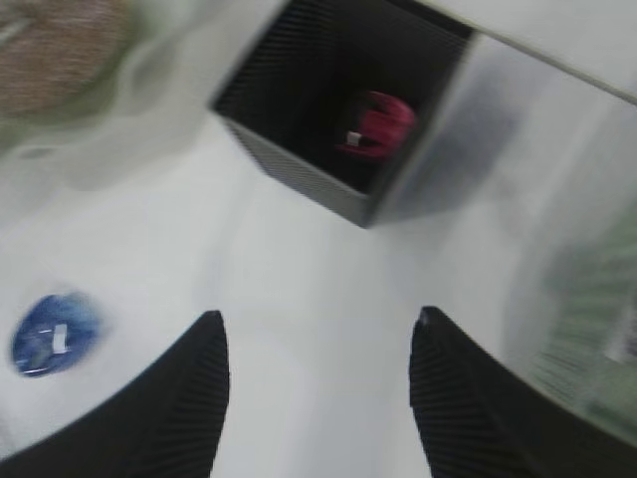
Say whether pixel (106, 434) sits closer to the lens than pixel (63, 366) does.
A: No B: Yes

B

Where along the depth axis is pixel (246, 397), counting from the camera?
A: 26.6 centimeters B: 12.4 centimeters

A

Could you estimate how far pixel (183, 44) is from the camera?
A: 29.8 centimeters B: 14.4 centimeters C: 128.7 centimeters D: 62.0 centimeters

A

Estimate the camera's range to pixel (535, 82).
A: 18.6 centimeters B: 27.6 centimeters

B

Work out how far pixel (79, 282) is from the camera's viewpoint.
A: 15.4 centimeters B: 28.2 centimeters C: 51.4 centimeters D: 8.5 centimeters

B

